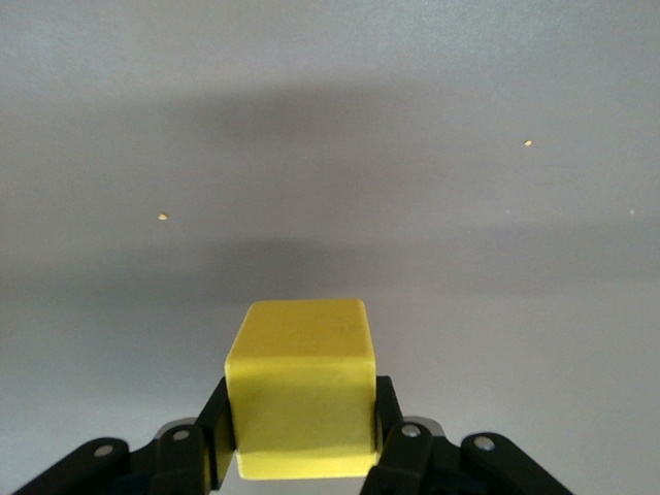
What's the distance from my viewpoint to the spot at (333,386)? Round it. About 12 cm.
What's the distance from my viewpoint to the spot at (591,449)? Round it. About 33 cm.
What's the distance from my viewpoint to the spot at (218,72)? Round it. About 24 cm.
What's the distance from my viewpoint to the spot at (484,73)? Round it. About 22 cm.
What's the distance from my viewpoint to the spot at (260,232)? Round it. About 28 cm.
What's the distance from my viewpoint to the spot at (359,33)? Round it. About 22 cm.
